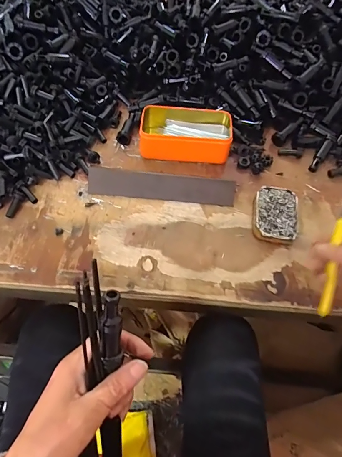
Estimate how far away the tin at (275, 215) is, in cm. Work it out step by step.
Endpoints: (275, 187), (275, 243)
True span ≈ 8.1 cm
Span in pixels = 243 - 187 = 56 px
Focal length ≈ 330 px
Distance from the camera = focal length * true span / span in pixels = 330 * 8.1 / 56 = 47.7 cm
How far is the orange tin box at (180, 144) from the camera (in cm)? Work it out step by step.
Endpoints: (139, 131), (232, 138)
True span ≈ 15.4 cm
Span in pixels = sqrt((232 - 139)^2 + (138 - 131)^2) = 93 px
Distance from the camera = focal length * true span / span in pixels = 330 * 15.4 / 93 = 54.6 cm
